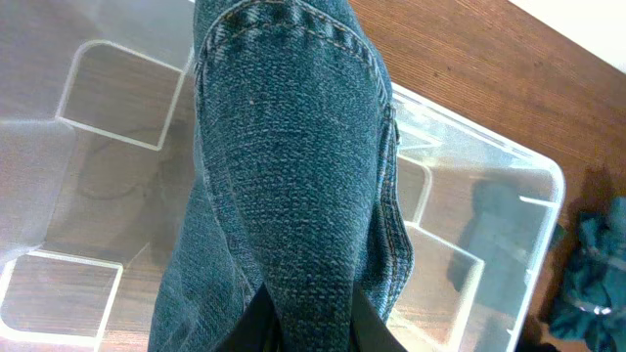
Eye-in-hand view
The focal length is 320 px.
Q: Estimate how far from the lens the spot at pixel (142,49) is. Answer in centimetres. A rough figure will do.
A: 26 centimetres.
Q: Estimate how far from the lens the spot at pixel (355,85) is. Answer in centimetres. A rough figure will do.
A: 10 centimetres.
Q: Estimate how far from the lens the spot at pixel (159,179) is. Answer in centimetres. A rough figure will do.
A: 27 centimetres.
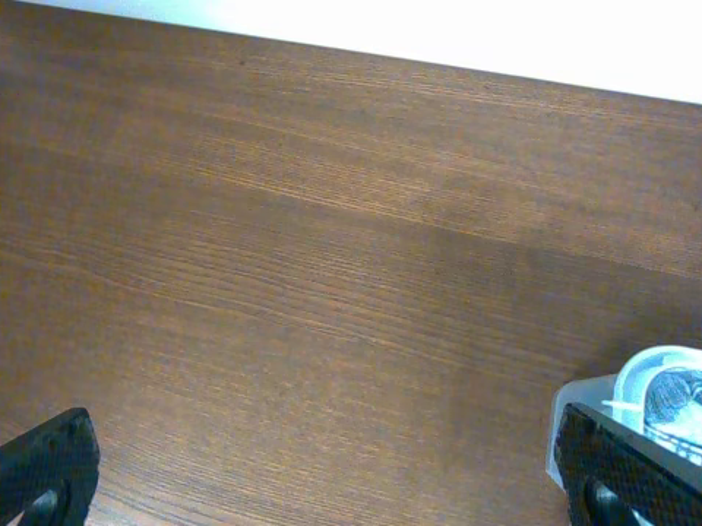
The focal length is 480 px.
Q: Estimate how far from the lens the spot at pixel (427,107) is. Answer in centimetres. A rough figure will do.
A: 42 centimetres.
Q: Estimate how far from the lens the spot at pixel (347,364) is. Answer in centimetres. A rough figure will do.
A: 37 centimetres.
Q: Estimate how far from the lens the spot at pixel (41,491) is. Answer in centimetres. A rough figure will do.
A: 8 centimetres.
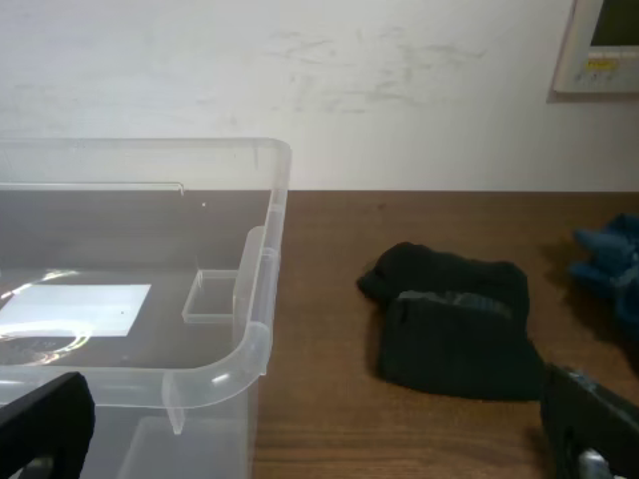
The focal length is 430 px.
Q: Estimate how far from the lens the spot at pixel (601,455) is. Answer in centimetres. A rough figure will do.
A: 7 centimetres.
Q: Estimate how far from the lens the spot at pixel (450,129) is. Answer in centimetres. A rough figure will do.
A: 60 centimetres.
Q: Estimate how far from the lens the spot at pixel (433,421) is. Answer in centimetres. A rough figure will do.
A: 29 centimetres.
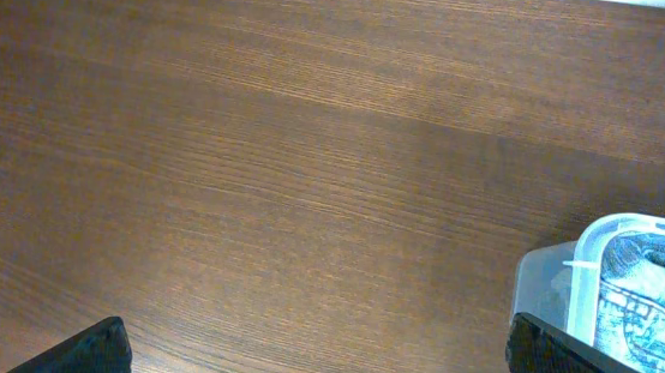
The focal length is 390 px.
Q: Estimate how far from the lens the spot at pixel (268,337) is. Answer in centimetres. A rough figure will do.
A: 35 centimetres.
Q: Estimate how far from the lens the spot at pixel (517,199) is. Answer in centimetres. A rough figure will do.
A: 36 centimetres.
Q: Estimate how far from the lens the spot at pixel (460,36) is. Answer in centimetres. A rough figure will do.
A: 39 centimetres.
